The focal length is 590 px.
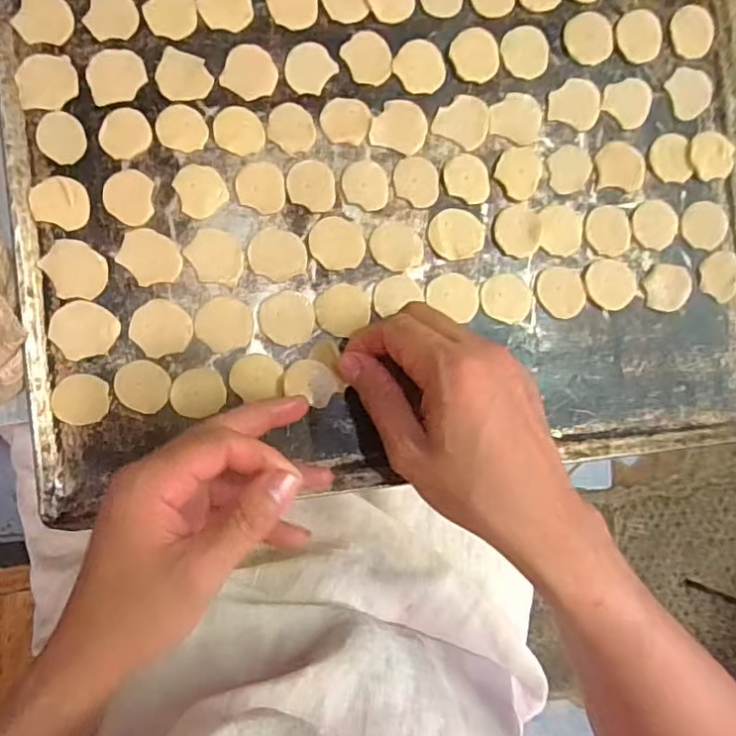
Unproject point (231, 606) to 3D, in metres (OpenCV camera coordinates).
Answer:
(-0.091, 0.157, 0.374)

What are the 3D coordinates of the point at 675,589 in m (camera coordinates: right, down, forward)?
(0.617, 0.465, 1.358)

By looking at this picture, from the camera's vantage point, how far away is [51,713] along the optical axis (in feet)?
0.760

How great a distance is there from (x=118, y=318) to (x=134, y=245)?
0.045 m

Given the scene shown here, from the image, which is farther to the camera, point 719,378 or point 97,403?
point 719,378

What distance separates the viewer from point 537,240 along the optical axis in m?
0.398

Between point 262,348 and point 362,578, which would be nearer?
point 262,348

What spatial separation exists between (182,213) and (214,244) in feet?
0.086

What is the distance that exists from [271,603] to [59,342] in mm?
219

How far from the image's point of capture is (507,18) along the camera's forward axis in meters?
0.397

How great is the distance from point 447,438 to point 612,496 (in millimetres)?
1148

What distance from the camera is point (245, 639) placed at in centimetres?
36.4

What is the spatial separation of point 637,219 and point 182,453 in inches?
12.69

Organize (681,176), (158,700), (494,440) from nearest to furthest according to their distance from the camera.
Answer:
1. (494,440)
2. (158,700)
3. (681,176)

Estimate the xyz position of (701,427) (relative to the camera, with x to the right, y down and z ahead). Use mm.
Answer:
(203, 38, 417)

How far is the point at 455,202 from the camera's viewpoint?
15.14 inches

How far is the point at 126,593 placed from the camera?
0.768 feet

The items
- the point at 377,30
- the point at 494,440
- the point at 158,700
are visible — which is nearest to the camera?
the point at 494,440

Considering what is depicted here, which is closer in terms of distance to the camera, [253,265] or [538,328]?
[253,265]

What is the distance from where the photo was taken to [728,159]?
1.404 feet

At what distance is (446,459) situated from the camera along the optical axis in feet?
0.952

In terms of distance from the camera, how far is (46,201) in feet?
1.041

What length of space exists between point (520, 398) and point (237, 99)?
0.239 metres
